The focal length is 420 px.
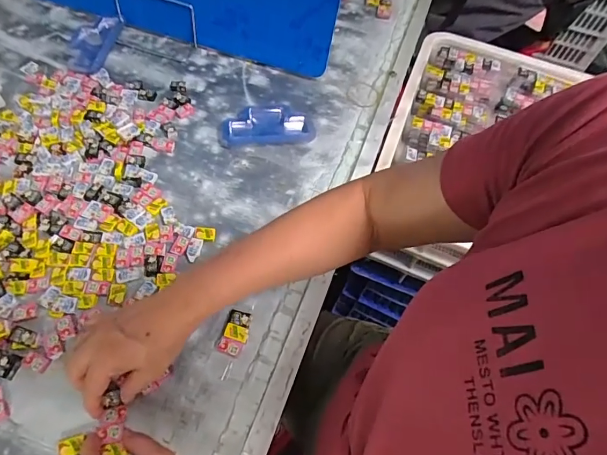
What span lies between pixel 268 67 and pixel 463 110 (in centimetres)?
35.1

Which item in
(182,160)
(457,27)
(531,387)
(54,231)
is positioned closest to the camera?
(531,387)

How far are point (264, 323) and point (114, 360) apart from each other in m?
0.174

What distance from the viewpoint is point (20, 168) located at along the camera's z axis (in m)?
0.559

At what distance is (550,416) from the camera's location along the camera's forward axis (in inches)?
8.34

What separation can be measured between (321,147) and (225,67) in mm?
231

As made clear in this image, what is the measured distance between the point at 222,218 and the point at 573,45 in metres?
1.618

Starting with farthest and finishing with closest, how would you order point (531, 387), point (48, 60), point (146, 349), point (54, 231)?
point (48, 60) > point (54, 231) > point (146, 349) > point (531, 387)

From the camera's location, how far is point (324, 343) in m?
0.582

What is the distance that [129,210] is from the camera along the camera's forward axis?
546 mm

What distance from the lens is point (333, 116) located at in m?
0.692

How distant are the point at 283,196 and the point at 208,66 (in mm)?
289

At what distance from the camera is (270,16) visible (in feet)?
2.120

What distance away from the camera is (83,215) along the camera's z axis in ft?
1.758

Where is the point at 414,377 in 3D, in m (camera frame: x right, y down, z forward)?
(0.074, 0.102, 0.296)

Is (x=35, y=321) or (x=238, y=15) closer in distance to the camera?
(x=35, y=321)

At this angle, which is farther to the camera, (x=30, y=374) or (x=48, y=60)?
(x=48, y=60)

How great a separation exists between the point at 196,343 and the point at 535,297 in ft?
1.176

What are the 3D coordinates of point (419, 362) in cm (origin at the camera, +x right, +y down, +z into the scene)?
(7.8, 9.2, 29.6)

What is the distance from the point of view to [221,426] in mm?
442

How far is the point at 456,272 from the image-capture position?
11.98 inches

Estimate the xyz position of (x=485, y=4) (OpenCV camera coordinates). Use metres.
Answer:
(0.394, -0.488, 0.959)
